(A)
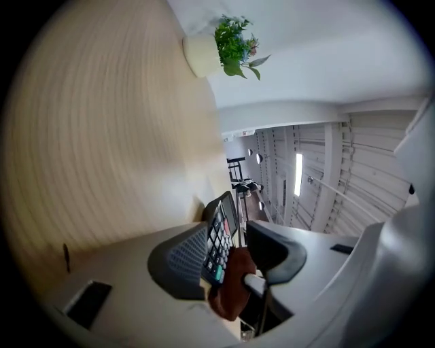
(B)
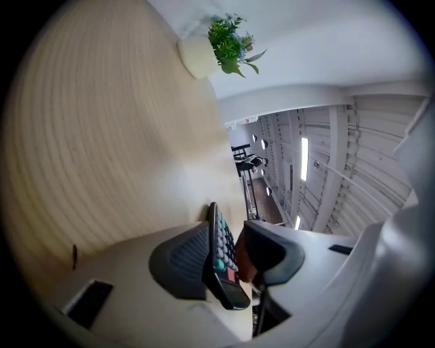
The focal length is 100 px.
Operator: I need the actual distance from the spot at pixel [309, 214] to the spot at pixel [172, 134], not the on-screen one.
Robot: Roughly 200.1 inches
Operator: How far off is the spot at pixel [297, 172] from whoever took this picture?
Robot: Roughly 145.1 inches
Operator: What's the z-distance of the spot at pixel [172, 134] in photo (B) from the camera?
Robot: Roughly 4.5 inches
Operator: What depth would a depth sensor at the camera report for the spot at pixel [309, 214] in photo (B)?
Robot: Roughly 131.6 inches
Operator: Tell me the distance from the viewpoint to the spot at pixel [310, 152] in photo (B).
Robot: Roughly 106.9 inches
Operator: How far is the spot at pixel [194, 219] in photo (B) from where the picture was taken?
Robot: Roughly 4.8 inches
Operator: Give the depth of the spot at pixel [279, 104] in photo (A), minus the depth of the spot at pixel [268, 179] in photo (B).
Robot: -167.2 inches
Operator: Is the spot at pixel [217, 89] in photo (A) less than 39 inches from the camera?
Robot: Yes
